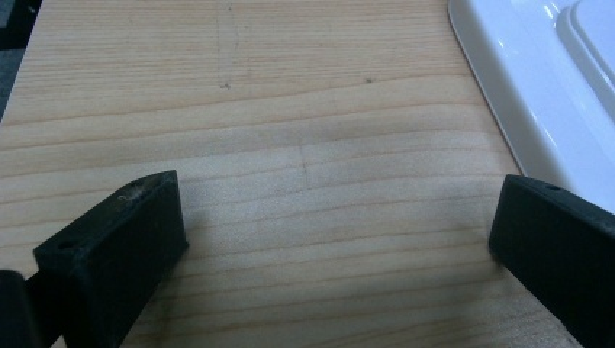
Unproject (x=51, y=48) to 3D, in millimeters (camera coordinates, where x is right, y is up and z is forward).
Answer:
(-106, 52, 129)

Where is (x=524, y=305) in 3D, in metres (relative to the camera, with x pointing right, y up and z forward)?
(0.062, -0.037, 0.089)

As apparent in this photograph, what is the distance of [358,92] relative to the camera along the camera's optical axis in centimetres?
12.0

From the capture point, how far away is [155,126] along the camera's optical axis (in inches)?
4.47

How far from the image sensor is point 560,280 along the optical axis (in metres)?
0.07

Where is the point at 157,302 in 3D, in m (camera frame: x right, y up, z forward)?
(-0.043, -0.036, 0.089)

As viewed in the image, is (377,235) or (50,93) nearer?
(377,235)

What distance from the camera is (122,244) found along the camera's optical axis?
0.205ft

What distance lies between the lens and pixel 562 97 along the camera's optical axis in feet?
0.35

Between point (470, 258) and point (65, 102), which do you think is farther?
point (65, 102)

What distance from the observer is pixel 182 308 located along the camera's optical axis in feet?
0.29

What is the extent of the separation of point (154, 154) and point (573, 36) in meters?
0.16

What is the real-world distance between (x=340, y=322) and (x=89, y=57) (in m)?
0.14

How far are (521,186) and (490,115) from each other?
0.05m

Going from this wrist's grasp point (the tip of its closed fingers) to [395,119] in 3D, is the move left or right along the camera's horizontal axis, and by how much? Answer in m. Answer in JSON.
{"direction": "right", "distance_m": 0.022}

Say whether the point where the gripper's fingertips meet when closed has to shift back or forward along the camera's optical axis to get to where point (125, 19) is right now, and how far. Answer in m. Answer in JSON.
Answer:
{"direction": "forward", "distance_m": 0.023}

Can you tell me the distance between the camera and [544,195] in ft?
0.23

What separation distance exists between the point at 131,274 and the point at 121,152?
6.0 centimetres

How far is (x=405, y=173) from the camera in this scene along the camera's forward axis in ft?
0.35

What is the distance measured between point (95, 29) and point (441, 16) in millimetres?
150

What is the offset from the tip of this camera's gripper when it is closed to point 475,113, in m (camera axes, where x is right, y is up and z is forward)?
(0.052, 0.030, 0.003)

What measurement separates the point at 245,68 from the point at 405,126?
6.6cm

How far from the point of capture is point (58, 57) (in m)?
0.13

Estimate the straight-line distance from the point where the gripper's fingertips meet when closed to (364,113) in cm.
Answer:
3.2
